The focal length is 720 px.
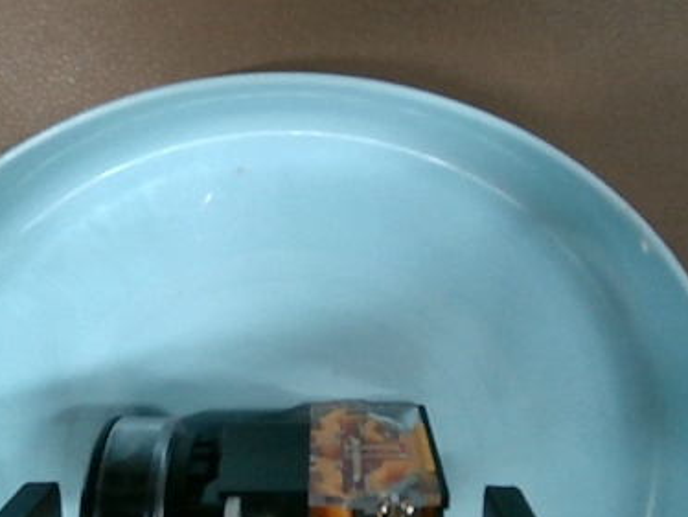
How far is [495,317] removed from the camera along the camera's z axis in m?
0.148

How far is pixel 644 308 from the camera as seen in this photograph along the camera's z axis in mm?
142

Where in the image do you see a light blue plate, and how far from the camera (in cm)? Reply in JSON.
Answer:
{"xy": [275, 208], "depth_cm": 13.7}

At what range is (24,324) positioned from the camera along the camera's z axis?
0.141 m

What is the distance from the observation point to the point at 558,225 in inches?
5.42

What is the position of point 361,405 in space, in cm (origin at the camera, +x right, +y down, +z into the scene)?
(0.4, 3.1, 15.1)

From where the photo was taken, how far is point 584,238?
13.8 centimetres

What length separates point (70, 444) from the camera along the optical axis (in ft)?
0.500

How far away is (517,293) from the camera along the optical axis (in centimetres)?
14.6

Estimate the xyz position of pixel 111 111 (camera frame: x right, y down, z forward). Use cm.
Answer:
(-3.9, -2.5, 11.8)

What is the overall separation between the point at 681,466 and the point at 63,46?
15.2cm

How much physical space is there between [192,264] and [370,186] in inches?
1.51

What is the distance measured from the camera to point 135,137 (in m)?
0.126

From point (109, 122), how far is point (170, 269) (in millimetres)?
33

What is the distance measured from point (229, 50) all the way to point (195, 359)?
63mm

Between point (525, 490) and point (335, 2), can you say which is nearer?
point (335, 2)

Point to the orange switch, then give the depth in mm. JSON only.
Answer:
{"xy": [275, 514], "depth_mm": 125}
